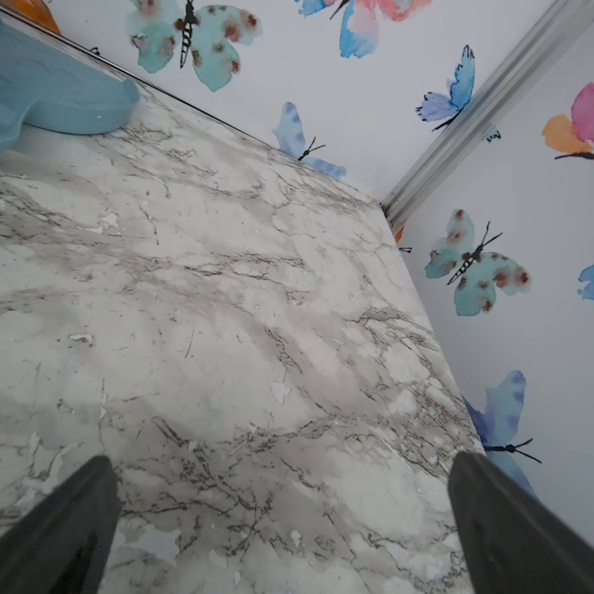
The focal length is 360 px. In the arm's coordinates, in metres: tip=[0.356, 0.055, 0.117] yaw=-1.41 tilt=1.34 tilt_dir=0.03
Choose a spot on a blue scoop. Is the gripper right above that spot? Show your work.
Blue scoop: pixel (79, 111)
Where the gripper would land: (160, 562)
Error right in the picture ≈ -0.138 m
Error up in the picture ≈ 0.239 m
Picture right, in the arm's axes = (cos(yaw), sin(yaw)) = (cos(-1.41), sin(-1.41)) = (0.160, -0.987)
Picture up, in the arm's axes = (-sin(yaw), cos(yaw)) = (0.987, 0.160)
Move = error right × picture right + error up × picture up = -0.138 × (0.160, -0.987) + 0.239 × (0.987, 0.160) = (0.214, 0.174) m
Goal = tip + move = (0.356, 0.055) + (0.214, 0.174) = (0.570, 0.229) m
Distance to move = √(0.214² + 0.174²) = 0.276 m
Lined up (within 0.02 m)? 0.276 ≥ 0.02, so no
